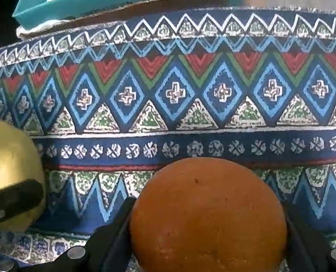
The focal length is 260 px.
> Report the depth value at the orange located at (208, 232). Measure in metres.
0.075 m
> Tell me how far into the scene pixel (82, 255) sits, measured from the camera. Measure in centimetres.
7.5 cm
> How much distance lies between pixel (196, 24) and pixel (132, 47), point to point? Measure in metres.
0.052 m
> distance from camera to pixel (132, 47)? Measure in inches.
7.4 in
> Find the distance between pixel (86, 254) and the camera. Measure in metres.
0.075 m
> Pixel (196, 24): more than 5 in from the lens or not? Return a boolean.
True
